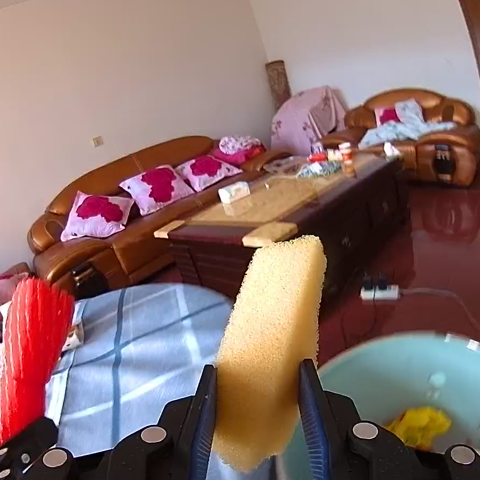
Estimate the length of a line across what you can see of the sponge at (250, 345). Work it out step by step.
True size ≈ 3.1 cm
Endpoints: (222, 337), (301, 361)
Apparent size = √((301 - 222)² + (361 - 337)²) = 83 px
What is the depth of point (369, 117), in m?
2.888
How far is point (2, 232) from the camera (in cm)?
211.0
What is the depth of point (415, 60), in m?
2.585
